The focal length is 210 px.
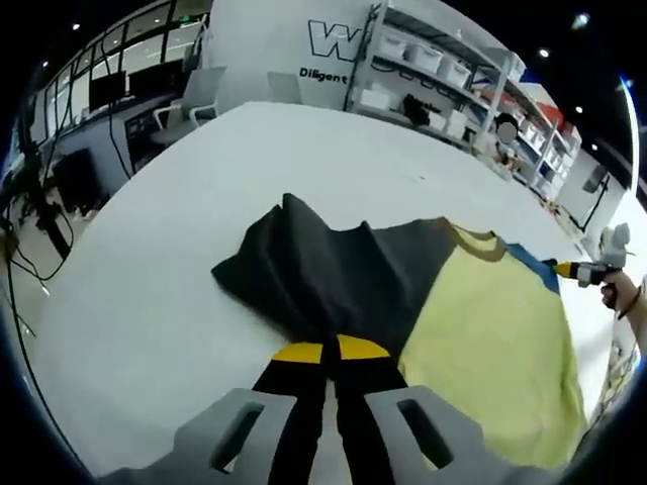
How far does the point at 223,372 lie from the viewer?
96mm

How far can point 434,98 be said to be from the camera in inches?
79.87

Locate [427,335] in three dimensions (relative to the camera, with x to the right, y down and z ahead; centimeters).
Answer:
(7.3, 7.0, 13.6)

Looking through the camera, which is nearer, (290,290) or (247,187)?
(290,290)

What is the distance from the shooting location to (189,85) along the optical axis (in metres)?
1.16

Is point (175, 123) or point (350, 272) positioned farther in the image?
point (175, 123)

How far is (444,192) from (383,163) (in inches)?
5.03

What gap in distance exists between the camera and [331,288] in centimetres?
13.2

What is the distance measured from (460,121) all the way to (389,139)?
2.03 m

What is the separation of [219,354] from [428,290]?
0.17 metres

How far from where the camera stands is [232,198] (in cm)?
21.3

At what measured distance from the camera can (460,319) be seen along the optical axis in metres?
0.15

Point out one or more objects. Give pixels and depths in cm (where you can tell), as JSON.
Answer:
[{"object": "white table", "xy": [132, 273]}, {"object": "dark grey sleeve", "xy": [303, 269], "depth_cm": 12.7}, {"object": "brown collar", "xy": [476, 243], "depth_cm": 24.4}]

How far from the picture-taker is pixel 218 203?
0.664 feet

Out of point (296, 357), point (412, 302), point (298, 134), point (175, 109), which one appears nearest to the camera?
point (296, 357)

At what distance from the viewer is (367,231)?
0.18 meters

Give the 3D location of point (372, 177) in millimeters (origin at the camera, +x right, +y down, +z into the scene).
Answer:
(68, -100, 318)

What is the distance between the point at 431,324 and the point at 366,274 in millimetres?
67
